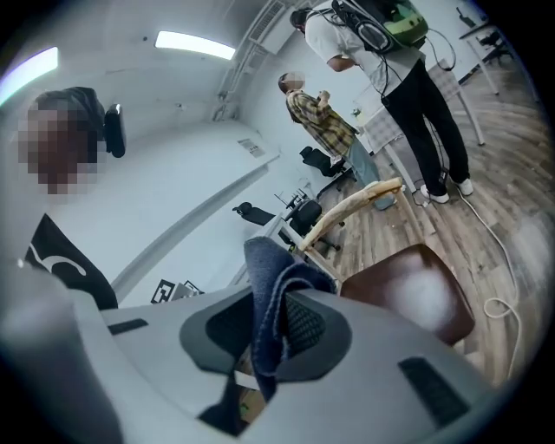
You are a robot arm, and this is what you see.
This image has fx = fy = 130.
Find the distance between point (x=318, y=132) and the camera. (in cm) 93.5 cm
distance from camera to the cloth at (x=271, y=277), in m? 0.087 m
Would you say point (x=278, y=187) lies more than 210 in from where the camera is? No
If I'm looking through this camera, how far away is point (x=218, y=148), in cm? 202.3 cm
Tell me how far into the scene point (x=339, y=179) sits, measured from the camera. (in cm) 261.2 cm
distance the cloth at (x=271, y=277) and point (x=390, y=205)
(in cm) 146.9 cm
